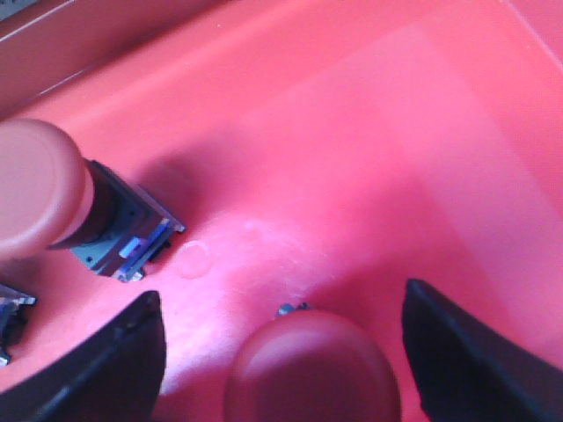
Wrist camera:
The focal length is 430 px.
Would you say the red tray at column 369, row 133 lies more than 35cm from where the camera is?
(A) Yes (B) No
B
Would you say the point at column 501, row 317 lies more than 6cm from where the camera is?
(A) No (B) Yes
B
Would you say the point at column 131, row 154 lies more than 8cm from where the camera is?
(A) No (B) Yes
B
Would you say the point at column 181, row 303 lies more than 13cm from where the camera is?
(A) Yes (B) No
A
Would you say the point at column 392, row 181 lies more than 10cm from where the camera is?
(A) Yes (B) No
A
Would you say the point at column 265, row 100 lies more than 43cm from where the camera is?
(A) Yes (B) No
B
